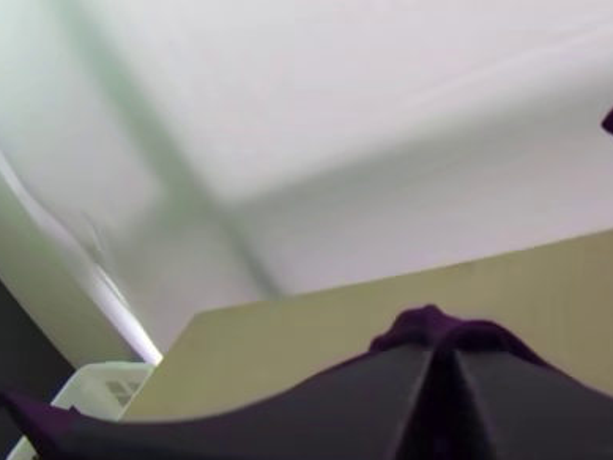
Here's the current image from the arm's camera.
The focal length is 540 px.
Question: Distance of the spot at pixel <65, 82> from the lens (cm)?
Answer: 97.9

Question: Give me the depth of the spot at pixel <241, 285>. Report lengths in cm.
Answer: 109.7

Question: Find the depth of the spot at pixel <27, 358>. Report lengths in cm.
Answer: 166.8

